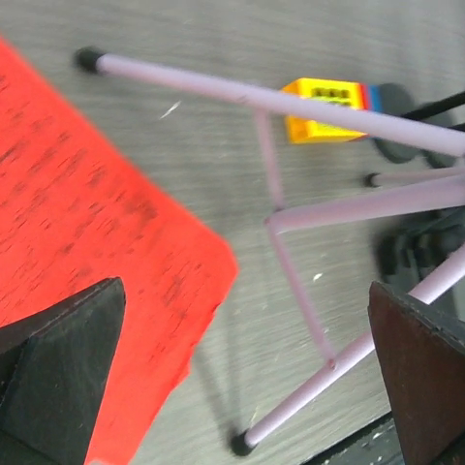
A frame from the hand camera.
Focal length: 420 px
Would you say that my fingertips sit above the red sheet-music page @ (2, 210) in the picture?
Nope
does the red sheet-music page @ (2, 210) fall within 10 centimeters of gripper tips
Nope
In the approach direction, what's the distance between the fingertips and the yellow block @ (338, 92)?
35.9 centimeters
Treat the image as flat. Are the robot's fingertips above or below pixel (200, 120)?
Below
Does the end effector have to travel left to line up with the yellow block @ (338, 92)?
Nope
